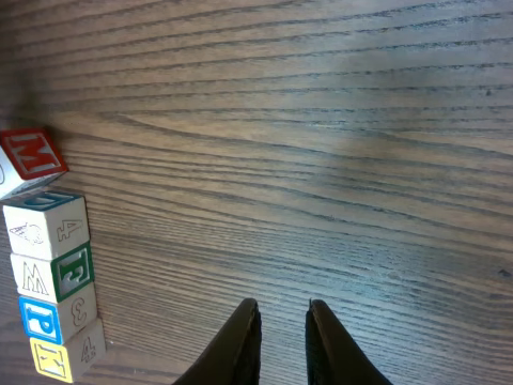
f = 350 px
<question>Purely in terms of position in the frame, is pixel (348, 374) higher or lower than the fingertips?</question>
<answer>In the frame, pixel (348, 374) appears lower than the fingertips.</answer>
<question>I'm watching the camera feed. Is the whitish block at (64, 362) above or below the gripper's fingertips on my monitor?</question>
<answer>In the picture, the whitish block at (64, 362) is below the gripper's fingertips.</answer>
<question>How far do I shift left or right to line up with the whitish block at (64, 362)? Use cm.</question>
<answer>Around 14.0 cm left.</answer>
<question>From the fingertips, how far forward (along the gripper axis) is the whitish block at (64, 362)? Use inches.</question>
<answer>3.2 in forward.</answer>
